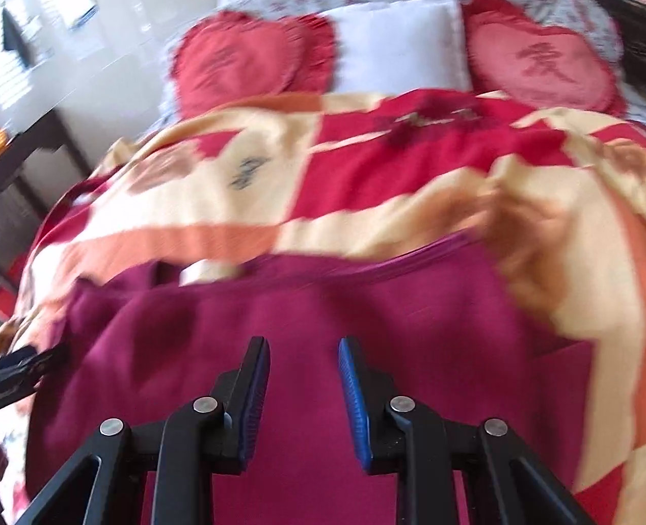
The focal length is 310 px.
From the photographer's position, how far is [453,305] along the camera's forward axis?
136mm

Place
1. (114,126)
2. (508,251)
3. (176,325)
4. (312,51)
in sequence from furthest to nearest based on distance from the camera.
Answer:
(114,126)
(312,51)
(176,325)
(508,251)

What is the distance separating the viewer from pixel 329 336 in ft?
0.461

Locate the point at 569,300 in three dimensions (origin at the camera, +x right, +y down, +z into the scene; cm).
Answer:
(14.9, 2.2, 14.5)

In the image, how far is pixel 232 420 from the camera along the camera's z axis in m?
0.069

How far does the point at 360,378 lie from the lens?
91 millimetres

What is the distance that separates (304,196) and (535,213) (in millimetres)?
183

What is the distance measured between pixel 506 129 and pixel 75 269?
48.6cm

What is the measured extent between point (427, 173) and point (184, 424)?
23.0 cm

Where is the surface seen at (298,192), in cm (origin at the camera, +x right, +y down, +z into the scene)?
(-2.1, -6.0, 26.8)

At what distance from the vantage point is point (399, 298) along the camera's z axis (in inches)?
5.77

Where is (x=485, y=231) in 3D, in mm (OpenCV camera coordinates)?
(96, -19, 168)

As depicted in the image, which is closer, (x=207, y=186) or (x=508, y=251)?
(x=508, y=251)

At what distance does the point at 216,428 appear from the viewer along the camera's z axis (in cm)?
6.8

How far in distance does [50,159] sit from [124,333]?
6.424 ft

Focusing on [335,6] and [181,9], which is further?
[181,9]

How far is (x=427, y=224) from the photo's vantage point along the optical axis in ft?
0.612

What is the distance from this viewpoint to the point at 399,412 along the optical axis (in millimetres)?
74

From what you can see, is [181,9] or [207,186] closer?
[207,186]

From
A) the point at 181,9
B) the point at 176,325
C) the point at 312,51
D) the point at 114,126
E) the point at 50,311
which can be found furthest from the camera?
the point at 114,126

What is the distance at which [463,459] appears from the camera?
0.187 ft

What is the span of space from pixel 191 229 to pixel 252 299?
0.122 m

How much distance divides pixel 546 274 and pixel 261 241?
194 millimetres
